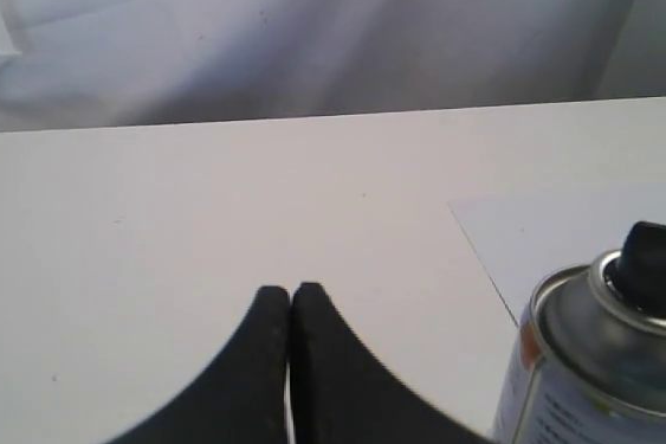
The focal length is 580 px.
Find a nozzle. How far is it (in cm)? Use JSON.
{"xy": [645, 262], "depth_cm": 14.8}
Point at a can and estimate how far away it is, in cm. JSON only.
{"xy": [589, 391], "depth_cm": 15.4}
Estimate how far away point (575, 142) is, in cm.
51.9
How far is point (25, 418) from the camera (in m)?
0.301
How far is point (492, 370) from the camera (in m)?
0.319
